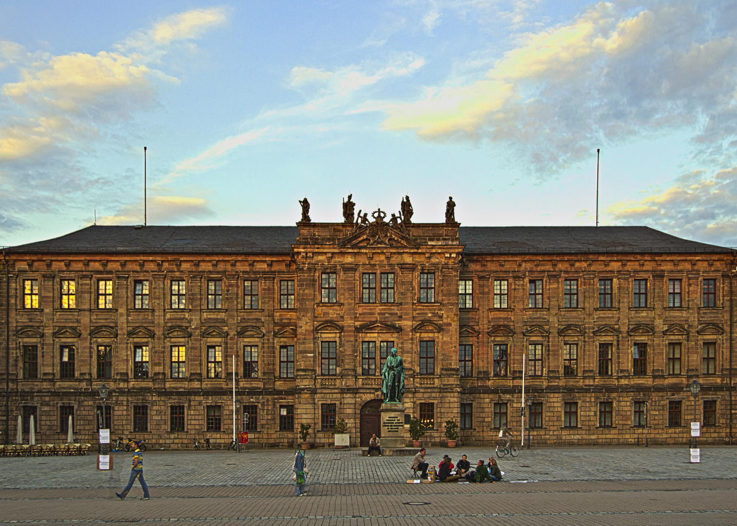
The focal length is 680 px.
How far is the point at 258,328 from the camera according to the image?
163ft

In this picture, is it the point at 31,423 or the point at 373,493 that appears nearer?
the point at 373,493

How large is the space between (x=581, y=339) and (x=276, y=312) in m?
22.6

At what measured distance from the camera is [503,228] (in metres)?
55.7

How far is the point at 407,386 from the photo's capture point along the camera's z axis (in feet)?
156

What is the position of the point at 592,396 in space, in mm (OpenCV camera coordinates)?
(16420, 9809, 49656)

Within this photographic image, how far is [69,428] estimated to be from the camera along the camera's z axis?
45.3 meters

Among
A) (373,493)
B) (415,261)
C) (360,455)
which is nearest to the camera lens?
(373,493)

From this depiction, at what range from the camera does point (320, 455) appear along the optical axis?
134 feet

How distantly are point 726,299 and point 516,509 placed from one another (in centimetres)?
3478

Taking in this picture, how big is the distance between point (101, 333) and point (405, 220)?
23.4m

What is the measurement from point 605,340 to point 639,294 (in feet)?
14.1

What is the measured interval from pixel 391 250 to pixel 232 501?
2526 cm

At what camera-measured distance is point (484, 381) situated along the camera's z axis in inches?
1953

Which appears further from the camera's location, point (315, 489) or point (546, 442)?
point (546, 442)

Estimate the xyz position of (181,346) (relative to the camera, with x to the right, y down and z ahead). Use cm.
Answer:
(-1370, 609, 4966)

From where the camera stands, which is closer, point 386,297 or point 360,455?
point 360,455

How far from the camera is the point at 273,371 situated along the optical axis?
49562 millimetres

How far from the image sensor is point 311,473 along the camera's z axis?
33.1 meters

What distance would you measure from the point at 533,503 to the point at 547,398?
26067 millimetres

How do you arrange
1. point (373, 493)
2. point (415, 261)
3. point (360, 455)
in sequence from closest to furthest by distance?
point (373, 493), point (360, 455), point (415, 261)

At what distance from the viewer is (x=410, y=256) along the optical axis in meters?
48.1

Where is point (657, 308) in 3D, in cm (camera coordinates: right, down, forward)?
(2135, 337, 5006)
